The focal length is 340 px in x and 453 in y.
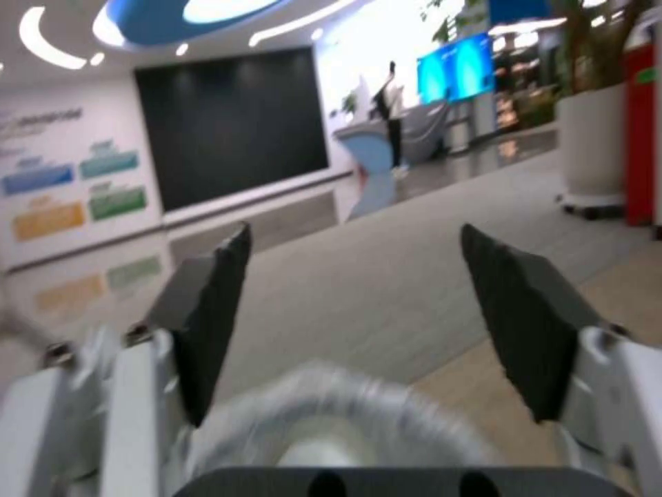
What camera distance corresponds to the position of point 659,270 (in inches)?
42.79

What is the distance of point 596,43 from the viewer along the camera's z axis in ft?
5.283

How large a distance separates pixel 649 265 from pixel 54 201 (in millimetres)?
7391

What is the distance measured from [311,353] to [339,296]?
1.481 ft

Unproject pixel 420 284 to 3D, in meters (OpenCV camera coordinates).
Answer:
(0.396, 0.122, 1.488)

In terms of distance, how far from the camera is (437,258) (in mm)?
1732

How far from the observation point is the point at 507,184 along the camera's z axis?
291.5 centimetres

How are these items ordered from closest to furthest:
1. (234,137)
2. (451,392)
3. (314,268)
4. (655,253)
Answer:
(451,392) < (655,253) < (314,268) < (234,137)

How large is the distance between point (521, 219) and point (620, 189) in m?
0.472

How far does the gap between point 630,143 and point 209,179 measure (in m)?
6.169

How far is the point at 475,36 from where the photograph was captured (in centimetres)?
668.9

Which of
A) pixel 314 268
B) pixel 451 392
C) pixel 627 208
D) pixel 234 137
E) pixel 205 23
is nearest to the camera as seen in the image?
pixel 451 392

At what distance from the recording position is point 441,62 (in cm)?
672.5

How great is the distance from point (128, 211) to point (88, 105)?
5.701 feet

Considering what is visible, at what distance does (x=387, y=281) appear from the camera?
1622mm

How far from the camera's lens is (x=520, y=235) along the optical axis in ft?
5.553

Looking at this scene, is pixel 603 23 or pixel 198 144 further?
pixel 198 144

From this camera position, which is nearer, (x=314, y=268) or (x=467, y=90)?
(x=314, y=268)

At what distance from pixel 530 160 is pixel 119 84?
6831 mm

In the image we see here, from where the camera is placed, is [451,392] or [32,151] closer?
[451,392]

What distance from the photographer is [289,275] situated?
2.124 meters

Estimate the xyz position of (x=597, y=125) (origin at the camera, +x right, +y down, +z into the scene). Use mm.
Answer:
(1246, -428, 1543)

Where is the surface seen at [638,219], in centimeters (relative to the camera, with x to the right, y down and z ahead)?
(133.3, -9.2, 143.0)
